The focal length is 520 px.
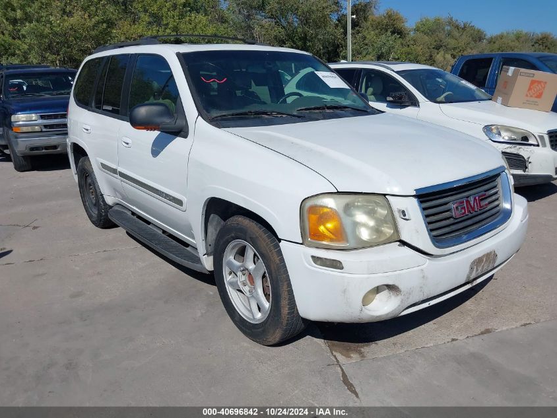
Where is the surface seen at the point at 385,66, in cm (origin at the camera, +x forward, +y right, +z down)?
(791, 163, -218)

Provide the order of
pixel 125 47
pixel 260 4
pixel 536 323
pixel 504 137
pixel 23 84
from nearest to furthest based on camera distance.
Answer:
pixel 536 323
pixel 125 47
pixel 504 137
pixel 23 84
pixel 260 4

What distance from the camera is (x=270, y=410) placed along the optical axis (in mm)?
2805

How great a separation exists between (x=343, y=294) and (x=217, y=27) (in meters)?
29.2

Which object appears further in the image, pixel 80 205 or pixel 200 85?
pixel 80 205

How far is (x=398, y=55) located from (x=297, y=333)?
38.1 meters

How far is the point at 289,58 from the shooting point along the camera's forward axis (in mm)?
4567

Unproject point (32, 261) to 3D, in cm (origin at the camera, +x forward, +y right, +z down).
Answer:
(509, -242, 52)

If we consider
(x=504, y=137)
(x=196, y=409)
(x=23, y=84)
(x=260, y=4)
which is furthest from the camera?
(x=260, y=4)

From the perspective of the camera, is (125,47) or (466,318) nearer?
(466,318)

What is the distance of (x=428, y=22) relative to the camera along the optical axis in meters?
59.8

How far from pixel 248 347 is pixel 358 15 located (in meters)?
41.7

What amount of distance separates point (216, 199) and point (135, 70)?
185 centimetres

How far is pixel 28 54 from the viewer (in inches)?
847

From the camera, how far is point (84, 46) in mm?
19979

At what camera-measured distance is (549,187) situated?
7288mm

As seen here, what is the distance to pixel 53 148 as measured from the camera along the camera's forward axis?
30.7 ft

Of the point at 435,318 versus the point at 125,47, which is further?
the point at 125,47

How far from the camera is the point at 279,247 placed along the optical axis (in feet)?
9.78

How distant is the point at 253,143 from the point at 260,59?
52.4 inches

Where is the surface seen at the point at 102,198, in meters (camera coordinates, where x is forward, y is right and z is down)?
(5.55, -1.89, -0.11)

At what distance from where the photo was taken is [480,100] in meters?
7.56

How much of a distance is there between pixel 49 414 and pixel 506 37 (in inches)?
1963
